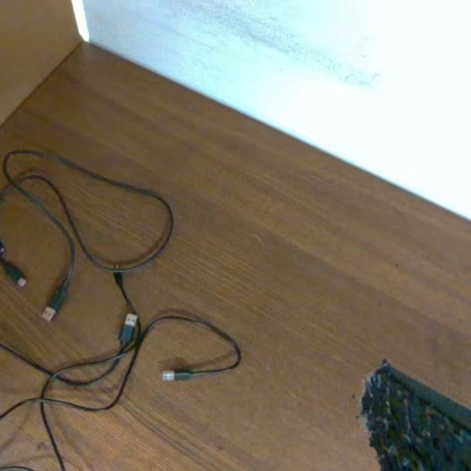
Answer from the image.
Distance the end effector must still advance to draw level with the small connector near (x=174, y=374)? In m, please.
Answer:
The approach depth from the fingertips to the small connector near (x=174, y=374) is about 0.272 meters.
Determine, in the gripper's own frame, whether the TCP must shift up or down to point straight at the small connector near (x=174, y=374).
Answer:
In the gripper's frame, pointing straight at the small connector near (x=174, y=374) requires the gripper to move down.
